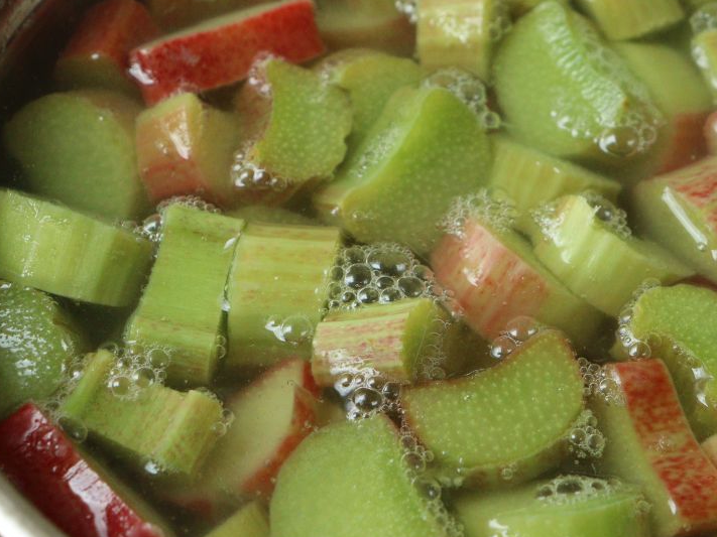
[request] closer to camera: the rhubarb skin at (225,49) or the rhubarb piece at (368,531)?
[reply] the rhubarb piece
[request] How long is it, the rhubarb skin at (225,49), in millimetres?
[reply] 31 millimetres or so.
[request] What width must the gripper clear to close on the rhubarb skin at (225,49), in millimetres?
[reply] roughly 11 millimetres
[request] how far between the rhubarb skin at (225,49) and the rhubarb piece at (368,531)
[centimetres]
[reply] The distance is about 8.9 centimetres.
